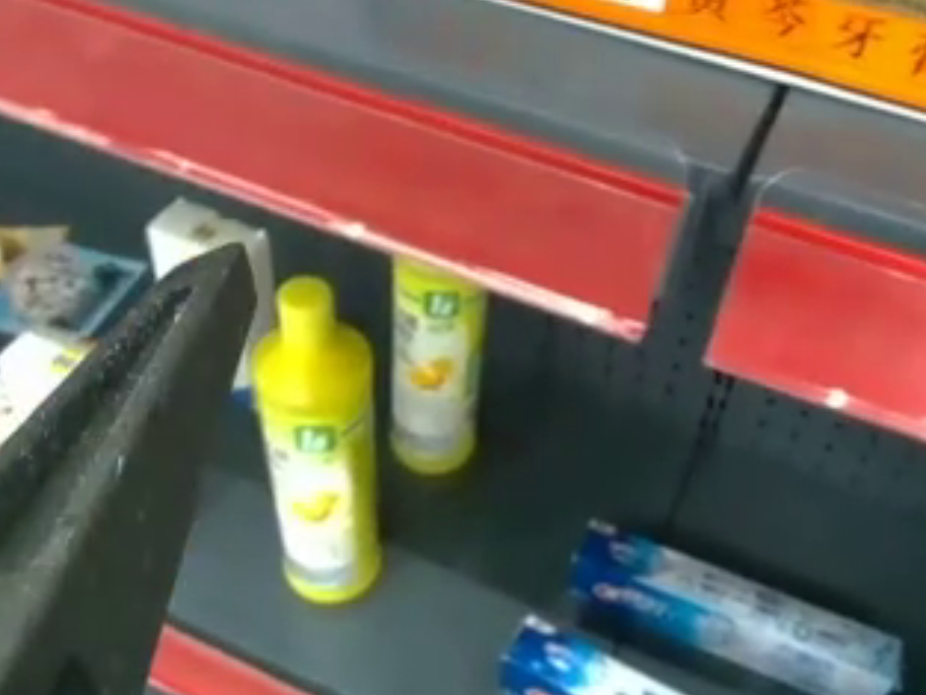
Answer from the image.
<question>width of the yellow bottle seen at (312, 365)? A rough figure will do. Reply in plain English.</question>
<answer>5 cm or so.</answer>
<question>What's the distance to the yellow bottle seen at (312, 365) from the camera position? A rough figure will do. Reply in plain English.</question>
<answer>I'd say 47 cm.</answer>
